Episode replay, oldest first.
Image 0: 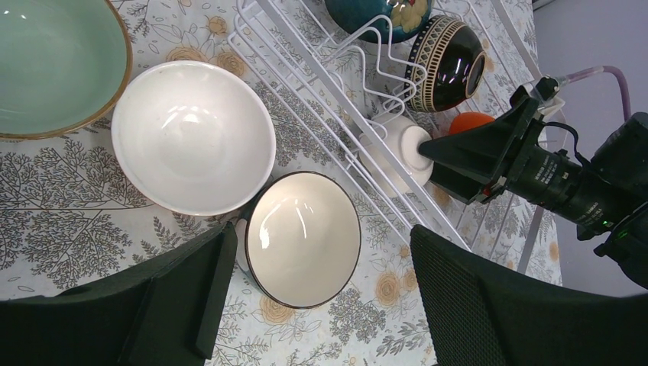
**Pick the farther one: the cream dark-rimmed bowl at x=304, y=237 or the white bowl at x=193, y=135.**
cream dark-rimmed bowl

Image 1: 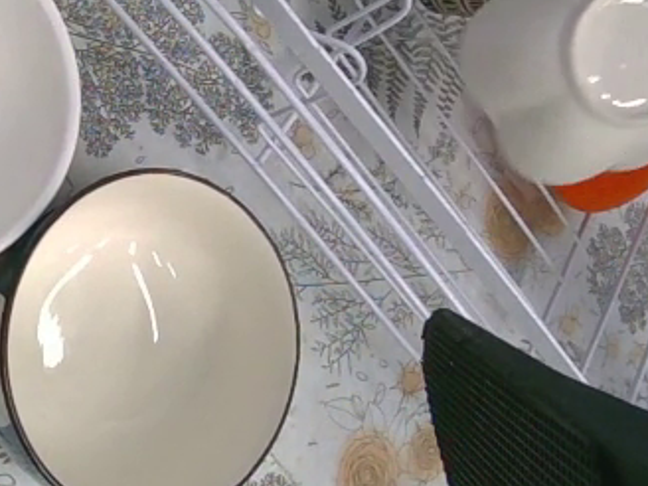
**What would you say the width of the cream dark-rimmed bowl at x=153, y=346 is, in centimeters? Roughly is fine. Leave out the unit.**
12

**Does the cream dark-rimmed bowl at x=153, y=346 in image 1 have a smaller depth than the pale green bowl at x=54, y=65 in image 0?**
no

